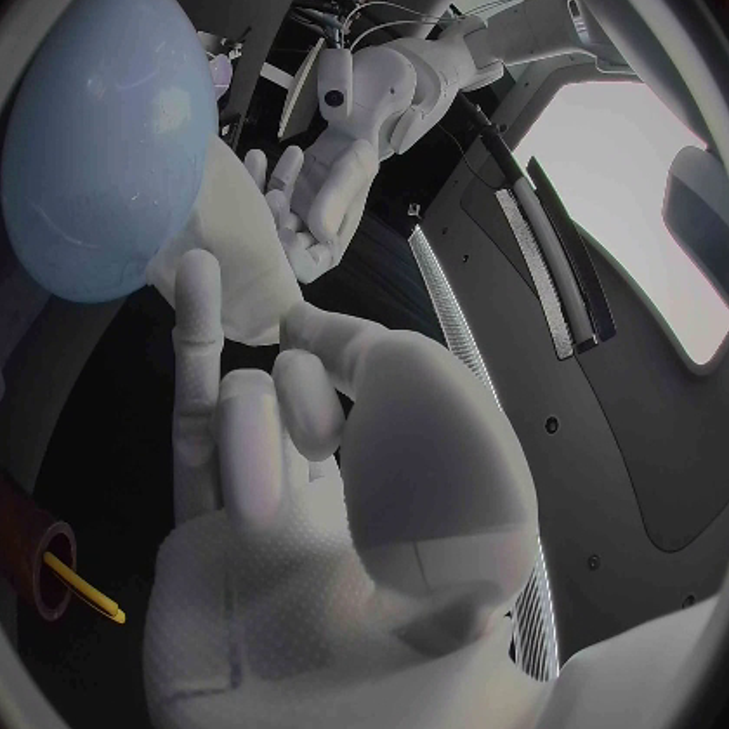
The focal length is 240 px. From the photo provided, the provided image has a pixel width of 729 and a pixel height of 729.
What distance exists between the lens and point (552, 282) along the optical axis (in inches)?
15.95

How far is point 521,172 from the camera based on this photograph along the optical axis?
431 millimetres

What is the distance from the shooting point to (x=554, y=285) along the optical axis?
0.404 metres

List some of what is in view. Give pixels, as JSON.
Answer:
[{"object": "balloon", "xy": [103, 136]}]

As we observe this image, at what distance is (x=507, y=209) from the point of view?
0.465 m

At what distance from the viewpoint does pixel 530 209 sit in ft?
1.397
